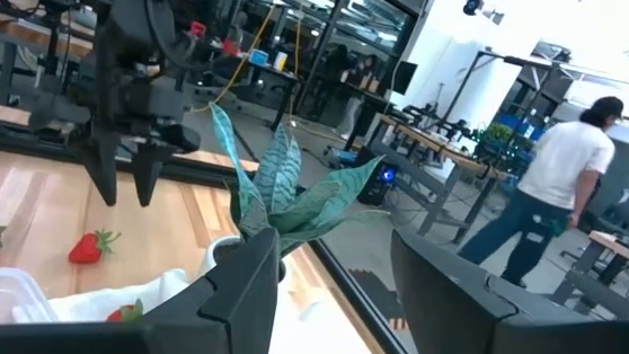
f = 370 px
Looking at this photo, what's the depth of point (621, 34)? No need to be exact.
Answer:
4.2 meters
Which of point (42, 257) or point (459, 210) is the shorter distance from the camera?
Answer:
point (42, 257)
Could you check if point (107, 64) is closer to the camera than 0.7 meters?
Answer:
yes
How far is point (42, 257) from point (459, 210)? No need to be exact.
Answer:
3.7 meters
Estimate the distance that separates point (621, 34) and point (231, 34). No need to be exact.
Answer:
4.4 meters
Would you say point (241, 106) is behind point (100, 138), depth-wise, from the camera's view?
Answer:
yes
